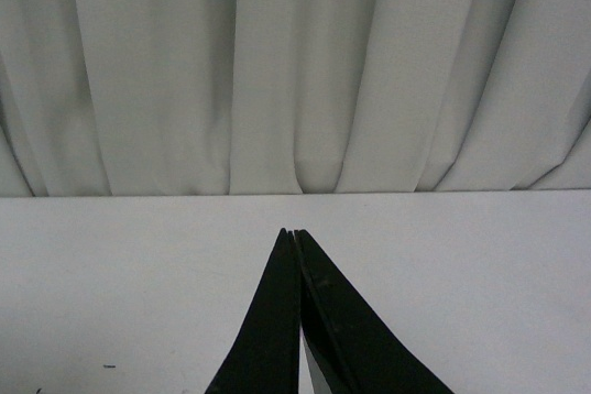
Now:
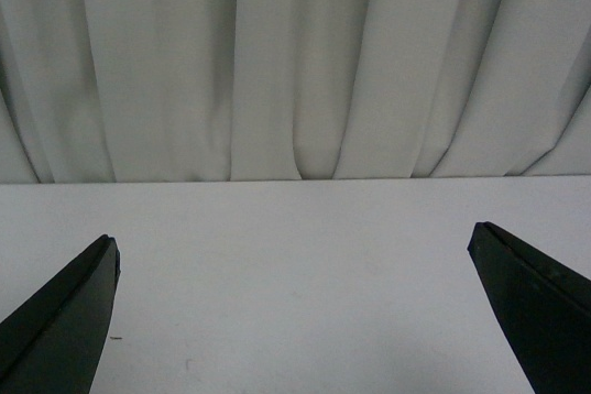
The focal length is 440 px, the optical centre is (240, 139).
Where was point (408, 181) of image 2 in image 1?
[412, 195]
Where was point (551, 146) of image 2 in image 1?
[561, 160]
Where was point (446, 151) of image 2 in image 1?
[452, 164]
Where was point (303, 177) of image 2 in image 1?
[304, 191]
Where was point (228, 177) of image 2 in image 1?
[226, 191]
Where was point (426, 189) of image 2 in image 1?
[431, 204]
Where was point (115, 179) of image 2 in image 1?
[110, 193]
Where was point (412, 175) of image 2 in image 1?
[416, 189]
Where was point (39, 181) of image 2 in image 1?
[32, 194]
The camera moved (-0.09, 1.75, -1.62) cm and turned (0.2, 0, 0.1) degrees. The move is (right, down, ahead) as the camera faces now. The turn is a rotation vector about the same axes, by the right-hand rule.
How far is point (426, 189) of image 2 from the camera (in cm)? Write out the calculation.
Same point in image 1: (431, 204)
Lens distortion: small
With the camera's turn undone = (431, 204) rotated by (-0.2, 0, -0.1) degrees = (431, 205)
Parallax in y = 205 - 189 = 16 px
Pixels from centre = 205 - 139 = 66 px
Depth = (focal length * move down - pixels from centre * move ahead) / parallax = (440 * 1.75 - 66 * (-1.62)) / 16 = (770 - (-106.92)) / 16 = 876.92 / 16 = 54.8 cm
